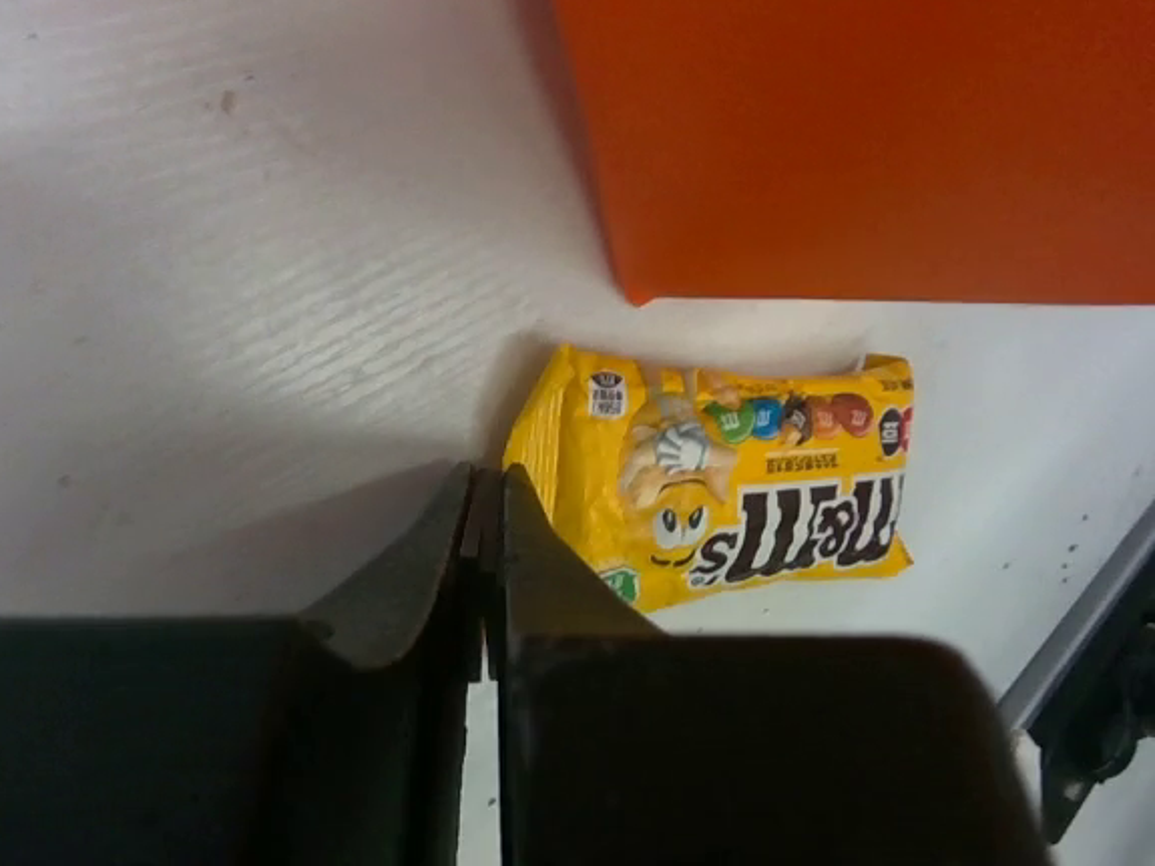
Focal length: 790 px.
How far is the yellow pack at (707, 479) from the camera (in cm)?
17.4
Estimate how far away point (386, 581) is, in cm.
9.0
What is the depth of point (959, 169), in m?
0.09
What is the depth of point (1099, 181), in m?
0.08
